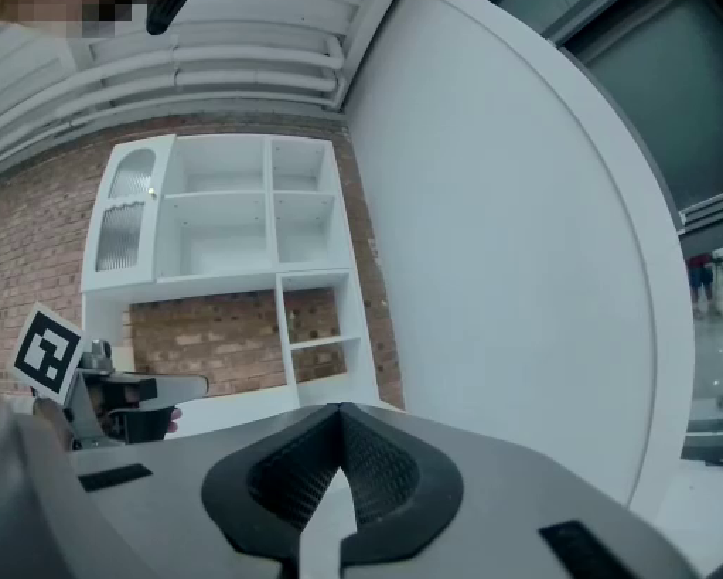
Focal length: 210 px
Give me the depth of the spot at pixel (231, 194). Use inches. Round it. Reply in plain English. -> The spot at pixel (231, 194) appears at a camera distance of 26 in.
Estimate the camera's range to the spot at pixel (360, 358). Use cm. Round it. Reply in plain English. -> The spot at pixel (360, 358) is at a depth of 77 cm.
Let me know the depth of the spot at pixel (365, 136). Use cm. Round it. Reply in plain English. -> The range from the camera to the spot at pixel (365, 136) is 117 cm.
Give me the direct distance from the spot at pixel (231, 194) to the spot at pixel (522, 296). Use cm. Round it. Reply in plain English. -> distance from the spot at pixel (231, 194) to the spot at pixel (522, 296) is roughly 101 cm
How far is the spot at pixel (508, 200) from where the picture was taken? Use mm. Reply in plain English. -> Along the camera's viewing axis, the spot at pixel (508, 200) is 534 mm out.
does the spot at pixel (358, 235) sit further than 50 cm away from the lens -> Yes
